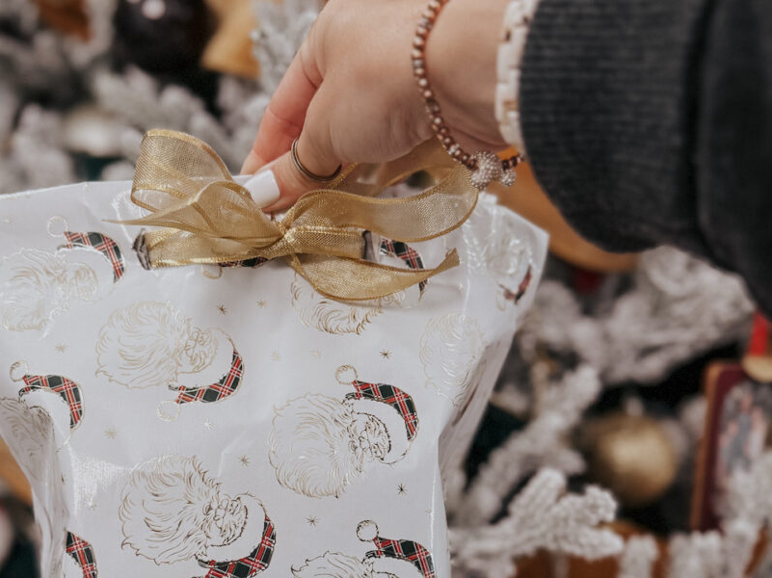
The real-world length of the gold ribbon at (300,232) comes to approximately 0.118 meters.
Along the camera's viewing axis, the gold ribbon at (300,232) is 0.382 meters out.
